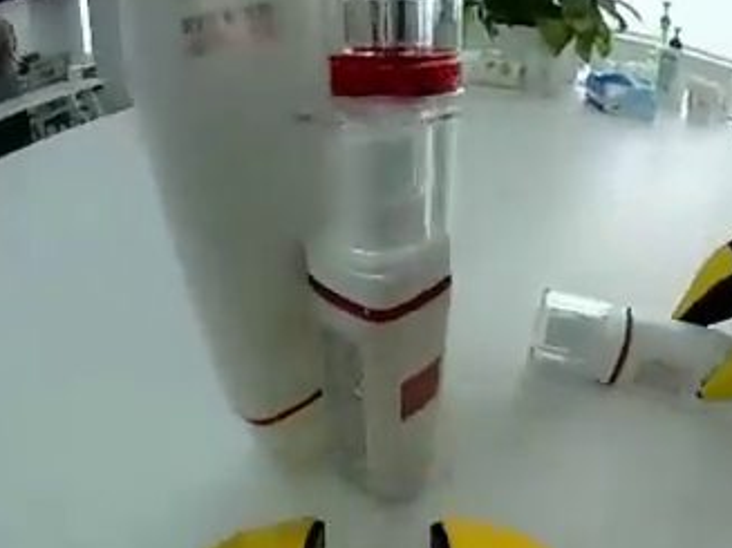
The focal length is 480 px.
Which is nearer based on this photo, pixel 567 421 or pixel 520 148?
pixel 567 421

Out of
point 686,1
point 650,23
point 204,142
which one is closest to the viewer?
point 204,142

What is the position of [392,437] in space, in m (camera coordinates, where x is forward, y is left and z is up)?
(0.125, -0.007, -0.045)

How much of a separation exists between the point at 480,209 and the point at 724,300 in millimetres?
195

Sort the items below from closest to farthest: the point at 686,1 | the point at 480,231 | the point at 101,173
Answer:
1. the point at 480,231
2. the point at 101,173
3. the point at 686,1

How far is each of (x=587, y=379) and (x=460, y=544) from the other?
0.132 metres

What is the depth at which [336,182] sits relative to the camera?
10.0 cm

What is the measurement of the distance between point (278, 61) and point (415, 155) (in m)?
0.037

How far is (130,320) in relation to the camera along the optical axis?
0.774 feet

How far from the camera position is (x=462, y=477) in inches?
6.08

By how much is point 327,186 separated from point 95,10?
2.918 meters

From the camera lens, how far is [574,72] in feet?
2.805

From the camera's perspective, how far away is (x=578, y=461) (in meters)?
0.155

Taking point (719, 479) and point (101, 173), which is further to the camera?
point (101, 173)

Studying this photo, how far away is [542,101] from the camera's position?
0.715m

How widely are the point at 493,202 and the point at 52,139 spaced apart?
77.5cm

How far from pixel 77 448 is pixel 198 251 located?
12.7cm

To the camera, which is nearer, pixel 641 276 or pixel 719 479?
pixel 719 479

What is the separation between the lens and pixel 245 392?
0.431 ft

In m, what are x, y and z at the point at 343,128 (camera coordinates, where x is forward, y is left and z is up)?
(0.095, 0.005, 0.030)

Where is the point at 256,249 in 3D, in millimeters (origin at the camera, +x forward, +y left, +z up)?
(108, 26, 6)

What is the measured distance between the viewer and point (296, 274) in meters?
0.116

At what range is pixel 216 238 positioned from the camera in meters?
0.103
